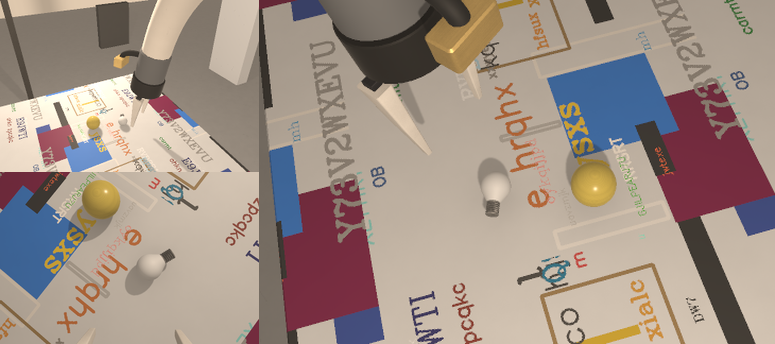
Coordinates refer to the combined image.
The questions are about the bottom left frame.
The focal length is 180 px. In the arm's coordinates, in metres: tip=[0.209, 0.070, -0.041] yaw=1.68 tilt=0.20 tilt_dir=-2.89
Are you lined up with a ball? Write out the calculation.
Ball: at (101, 199)
Spot straight below the gripper: (136, 316)
Gap right in the picture ≈ -0.034 m
Gap up in the picture ≈ 0.116 m
Picture right, in the arm's axes = (cos(yaw), sin(yaw)) = (cos(1.68), sin(1.68)) = (-0.109, 0.994)
Picture up, in the arm's axes = (-sin(yaw), cos(yaw)) = (-0.994, -0.109)
Move = gap right × picture right + gap up × picture up = -0.034 × (-0.109, 0.994) + 0.116 × (-0.994, -0.109) = (-0.112, -0.046) m
New position = tip + move = (0.209, 0.070) + (-0.112, -0.046) = (0.097, 0.024) m
Distance to move = √((-0.112)² + (-0.046)²) = 0.121 m
Lined up (within 0.02 m)? 0.121 ≥ 0.02, so no
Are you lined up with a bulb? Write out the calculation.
Bulb: at (153, 264)
Spot straight below the gripper: (136, 316)
Gap right in the picture ≈ 0.016 m
Gap up in the picture ≈ 0.056 m
Picture right, in the arm's axes = (cos(yaw), sin(yaw)) = (cos(1.68), sin(1.68)) = (-0.109, 0.994)
Picture up, in the arm's axes = (-sin(yaw), cos(yaw)) = (-0.994, -0.109)
Move = gap right × picture right + gap up × picture up = 0.016 × (-0.109, 0.994) + 0.056 × (-0.994, -0.109) = (-0.057, 0.010) m
New position = tip + move = (0.209, 0.070) + (-0.057, 0.010) = (0.152, 0.080) m
Distance to move = √((-0.057)² + 0.010²) = 0.058 m
Lined up (within 0.02 m)? 0.058 ≥ 0.02, so no
